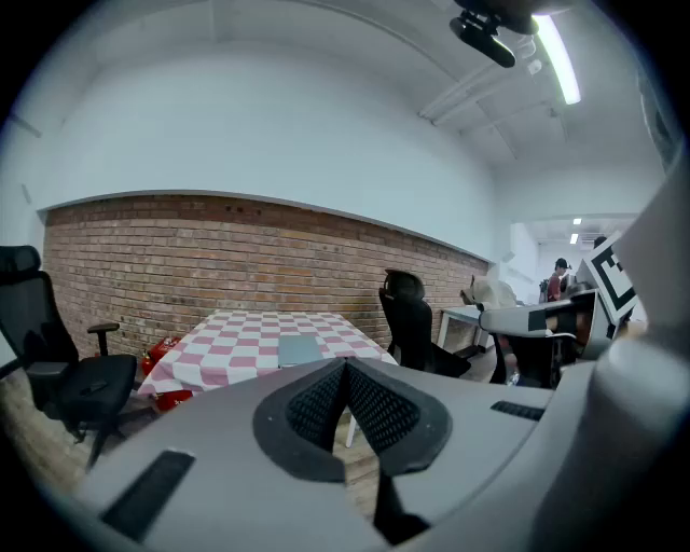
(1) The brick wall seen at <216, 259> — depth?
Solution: 0.826 m
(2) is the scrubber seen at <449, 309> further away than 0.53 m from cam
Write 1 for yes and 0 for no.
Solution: Not in this picture
